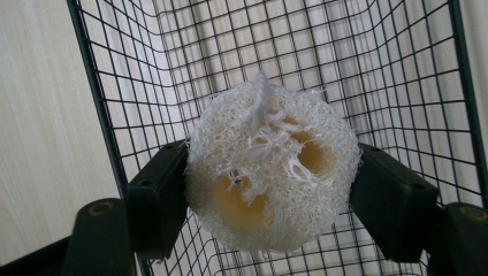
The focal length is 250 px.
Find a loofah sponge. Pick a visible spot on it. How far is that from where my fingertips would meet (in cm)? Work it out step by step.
Where the fingertips would meet: at (263, 152), depth ~ 11.2 cm
Loofah sponge: at (273, 158), depth ~ 6.9 cm
Ahead = object depth - fingertip depth = 6.9 - 11.2 = -4.3 cm
Right of the fingertips ~ -0.1 cm
Down from the fingertips ~ -0.1 cm
Total distance = sqrt(ahead**2 + right**2 + down**2) = sqrt((-4.3)**2 + (-0.1)**2 + (-0.1)**2) = 4.3 cm
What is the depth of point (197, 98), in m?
0.183
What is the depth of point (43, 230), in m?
0.211
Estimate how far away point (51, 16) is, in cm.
19.2
